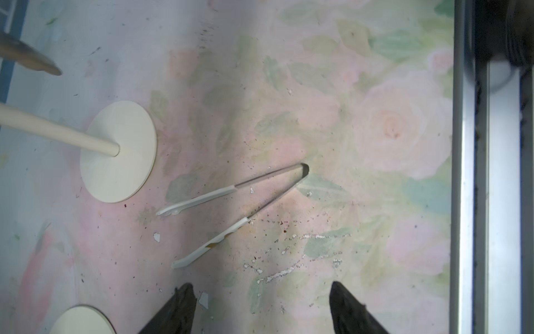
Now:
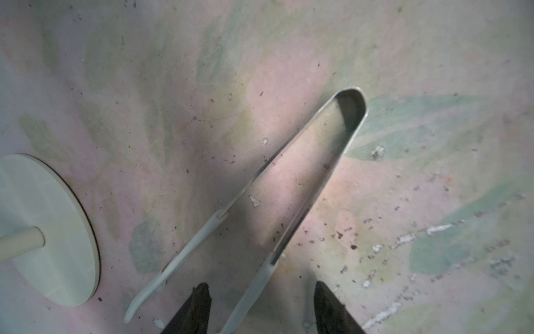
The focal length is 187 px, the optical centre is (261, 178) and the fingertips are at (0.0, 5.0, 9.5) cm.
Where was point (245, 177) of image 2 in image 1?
[252, 177]
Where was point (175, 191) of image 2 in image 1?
[216, 167]
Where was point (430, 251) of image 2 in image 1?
[314, 246]
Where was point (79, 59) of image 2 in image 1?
[206, 89]
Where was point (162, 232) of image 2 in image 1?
[195, 184]
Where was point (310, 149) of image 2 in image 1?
[286, 180]
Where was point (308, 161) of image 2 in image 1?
[283, 184]
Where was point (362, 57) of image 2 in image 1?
[317, 157]
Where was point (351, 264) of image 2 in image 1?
[280, 239]
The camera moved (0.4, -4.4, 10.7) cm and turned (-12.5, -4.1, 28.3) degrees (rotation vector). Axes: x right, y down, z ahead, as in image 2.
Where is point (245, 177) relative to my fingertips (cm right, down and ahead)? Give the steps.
In image 1: (252, 177)
Lens distortion: small
Without the rotation = (252, 177) rotated by (12.5, 4.1, -28.3) degrees = (255, 138)
Shift in y = 138 - 177 = -39 px
Pixels from centre = 138 - 178 = -40 px
Depth = (focal length · move down - pixels from centre · move ahead) / shift = (187 · (-4.4) - (-40) · 10.7) / (-39) = (-822.8 - (-428)) / (-39) = -394.8 / (-39) = 10.1 cm
Right of the camera = (x - centre x) · depth / focal length = (245 - 261) · 10.1 / 187 = -0.9 cm
Down from the camera = (y - centre y) · depth / focal length = (177 - 178) · 10.1 / 187 = -0.1 cm
From the fingertips = (right, down, depth) - fingertips = (-0.9, -0.1, 10.1) - (0.0, 5.0, 9.5) = (-0.9, -5.1, 0.6) cm
If I closed now, would that point be between the fingertips? no
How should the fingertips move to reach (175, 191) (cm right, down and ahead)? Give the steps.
In image 1: (216, 167)
Lens distortion: small
Without the rotation = (216, 167) rotated by (12.5, 4.1, -28.3) degrees = (219, 147)
Shift in x = 219 - 175 = 44 px
Pixels from centre = 219 - 261 = -42 px
Depth = (focal length · move right - pixels from centre · move ahead) / shift = (187 · 0.4 - (-42) · 10.7) / 44 = (74.8 - (-449.4)) / 44 = 524.2 / 44 = 11.9 cm
Right of the camera = (x - centre x) · depth / focal length = (175 - 261) · 11.9 / 187 = -5.5 cm
Down from the camera = (y - centre y) · depth / focal length = (191 - 178) · 11.9 / 187 = 0.8 cm
From the fingertips = (right, down, depth) - fingertips = (-5.5, 0.8, 11.9) - (0.0, 5.0, 9.5) = (-5.5, -4.2, 2.4) cm
If I closed now, would that point be between the fingertips? no
